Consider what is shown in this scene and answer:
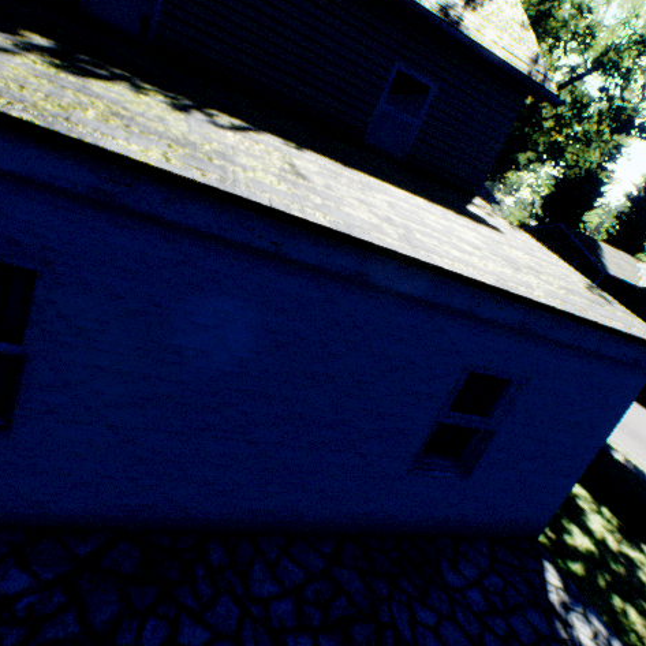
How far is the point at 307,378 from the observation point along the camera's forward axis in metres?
4.24

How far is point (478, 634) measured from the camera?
4.98 meters

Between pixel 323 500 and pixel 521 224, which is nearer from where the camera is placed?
pixel 323 500

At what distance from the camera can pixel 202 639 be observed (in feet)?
12.5

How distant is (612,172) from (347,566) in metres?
48.7

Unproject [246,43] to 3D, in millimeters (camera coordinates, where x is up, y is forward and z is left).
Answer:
(4673, 6990, 1272)

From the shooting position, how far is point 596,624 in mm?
5827

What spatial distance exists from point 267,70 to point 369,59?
192 cm

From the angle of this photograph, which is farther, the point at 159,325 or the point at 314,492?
the point at 314,492

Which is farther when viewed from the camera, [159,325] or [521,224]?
[521,224]

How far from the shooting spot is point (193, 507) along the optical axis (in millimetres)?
4522

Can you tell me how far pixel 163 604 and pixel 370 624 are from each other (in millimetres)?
2043

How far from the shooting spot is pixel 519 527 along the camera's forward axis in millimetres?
6720

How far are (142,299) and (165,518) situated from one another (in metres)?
2.39

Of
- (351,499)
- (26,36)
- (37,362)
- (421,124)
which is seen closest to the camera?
(37,362)

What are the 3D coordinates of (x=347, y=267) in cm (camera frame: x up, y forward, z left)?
(49, 375, -21)

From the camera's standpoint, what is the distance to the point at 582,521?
8010 mm

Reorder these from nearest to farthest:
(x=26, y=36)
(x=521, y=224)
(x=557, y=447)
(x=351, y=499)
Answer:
(x=26, y=36)
(x=351, y=499)
(x=557, y=447)
(x=521, y=224)

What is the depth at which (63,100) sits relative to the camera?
3044 millimetres

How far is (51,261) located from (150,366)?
3.67ft

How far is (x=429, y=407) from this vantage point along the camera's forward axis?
4.95m

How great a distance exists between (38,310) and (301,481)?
10.0 ft

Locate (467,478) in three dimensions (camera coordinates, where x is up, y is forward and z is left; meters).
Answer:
(-1.97, 5.74, -1.85)
